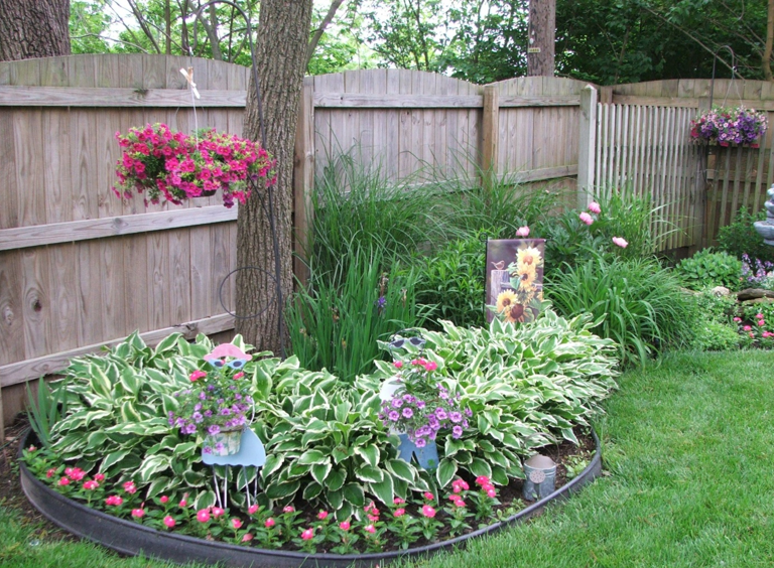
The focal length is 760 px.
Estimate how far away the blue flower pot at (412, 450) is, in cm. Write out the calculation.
Edge pixels: (398, 448), (438, 458)
Real size ≈ 17.4 cm
Apparent size = √((438 - 398)² + (458 - 448)²) = 41 px
Depth = focal length × real size / apparent size = 760 × 17.4 / 41 = 322.5 cm
